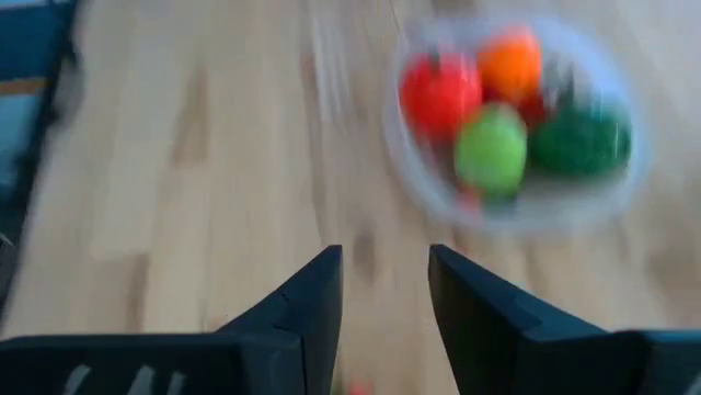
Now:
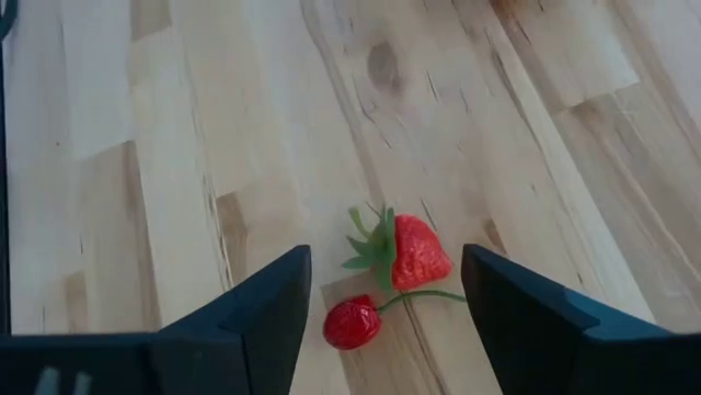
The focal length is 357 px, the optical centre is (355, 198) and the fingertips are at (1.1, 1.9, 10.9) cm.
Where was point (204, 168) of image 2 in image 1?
[203, 293]
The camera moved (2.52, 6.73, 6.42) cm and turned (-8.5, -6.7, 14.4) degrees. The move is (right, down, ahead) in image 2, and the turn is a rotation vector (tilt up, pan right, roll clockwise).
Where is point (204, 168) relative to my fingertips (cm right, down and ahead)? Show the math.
Same point in image 1: (203, 293)
Lens distortion: small
Corrected for the turn = (203, 293) rotated by (8.5, 6.7, -14.4) degrees = (274, 263)
Shift in y = 263 - 168 = 95 px
Pixels from centre = 263 - 198 = 65 px
Depth = (focal length * move down - pixels from centre * move ahead) / shift = (357 * 6.73 - 65 * 6.42) / 95 = (2402.61 - 417.3) / 95 = 1985.31 / 95 = 20.9 cm
Right of the camera = (x - centre x) * depth / focal length = (204 - 355) * 20.9 / 357 = -8.8 cm
Down from the camera = (y - centre y) * depth / focal length = (168 - 198) * 20.9 / 357 = -1.8 cm
From the fingertips = (right, down, depth) - fingertips = (-8.8, -1.8, 20.9) - (1.1, 1.9, 10.9) = (-9.9, -3.7, 10.0) cm
Between the fingers? no
